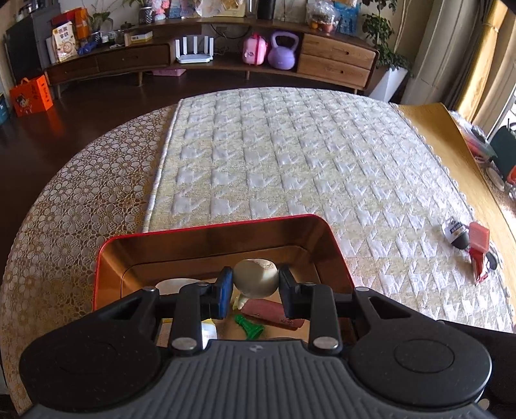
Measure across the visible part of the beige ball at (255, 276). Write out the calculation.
Physical size ≈ 2.3 cm
Edge pixels: (255, 258), (255, 298)
Size in pixels = 298 − 258 = 40 px
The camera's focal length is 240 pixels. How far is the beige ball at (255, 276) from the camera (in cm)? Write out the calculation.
Distance = focal length × physical size ÷ size in pixels = 240 × 2.3 ÷ 40 = 13.8 cm
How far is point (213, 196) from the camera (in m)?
0.28
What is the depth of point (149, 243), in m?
0.17
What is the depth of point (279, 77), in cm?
152.1
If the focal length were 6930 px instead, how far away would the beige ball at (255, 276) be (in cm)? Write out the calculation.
Distance = focal length × physical size ÷ size in pixels = 6930 × 2.3 ÷ 40 = 398.5 cm
